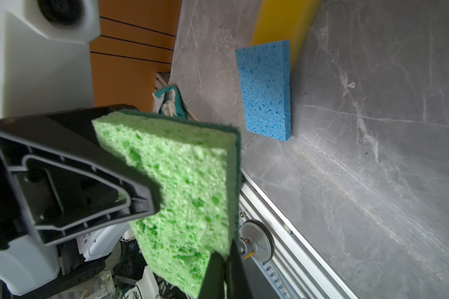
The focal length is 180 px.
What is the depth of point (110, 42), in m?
0.430
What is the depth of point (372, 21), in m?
0.186
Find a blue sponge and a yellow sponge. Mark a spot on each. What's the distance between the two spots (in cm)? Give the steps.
Blue sponge: pixel (262, 61), depth ≈ 23.0 cm
Yellow sponge: pixel (287, 11), depth ≈ 21.9 cm
Offset across the image ≈ 6.0 cm
Depth offset = 23.0 − 21.9 = 1.1 cm
Straight-line distance = √(offset across the image² + depth offset²) = √(6.0² + 1.1²) = 6.1 cm
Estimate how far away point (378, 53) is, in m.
0.187
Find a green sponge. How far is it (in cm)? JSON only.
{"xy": [186, 153], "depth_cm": 6.7}
